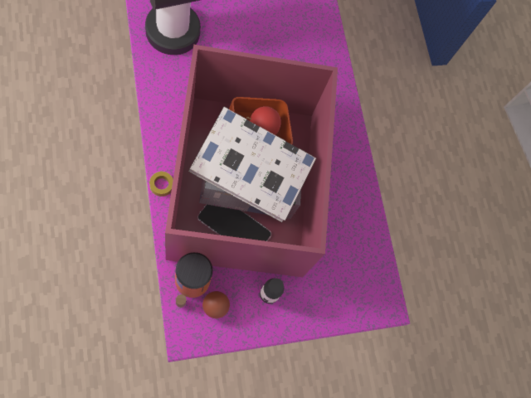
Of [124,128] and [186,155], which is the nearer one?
[186,155]

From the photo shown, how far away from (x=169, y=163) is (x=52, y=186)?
88.7 cm

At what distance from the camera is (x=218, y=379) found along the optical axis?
208.5 cm

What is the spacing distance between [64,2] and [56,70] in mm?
284

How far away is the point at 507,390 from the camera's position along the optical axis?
2203 mm

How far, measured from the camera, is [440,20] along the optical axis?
2.454m

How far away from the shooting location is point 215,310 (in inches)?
52.59

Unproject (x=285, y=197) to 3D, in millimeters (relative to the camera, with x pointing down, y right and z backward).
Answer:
(-2, 41, -1307)

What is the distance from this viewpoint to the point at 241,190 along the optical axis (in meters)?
1.291

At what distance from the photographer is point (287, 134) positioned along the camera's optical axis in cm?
139.6

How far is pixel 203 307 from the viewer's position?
1350 millimetres

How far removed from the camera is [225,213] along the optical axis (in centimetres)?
144.6

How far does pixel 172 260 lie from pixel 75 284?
834 millimetres

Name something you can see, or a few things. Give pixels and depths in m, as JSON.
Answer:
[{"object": "phone", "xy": [232, 223], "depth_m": 1.441}, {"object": "can", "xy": [193, 274], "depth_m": 1.294}]

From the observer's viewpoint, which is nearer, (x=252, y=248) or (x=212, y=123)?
(x=252, y=248)

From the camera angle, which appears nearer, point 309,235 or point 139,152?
point 309,235

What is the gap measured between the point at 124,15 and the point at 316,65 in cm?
132.8

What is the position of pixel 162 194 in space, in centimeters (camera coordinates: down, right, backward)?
(-1.0, -22.6, -143.6)
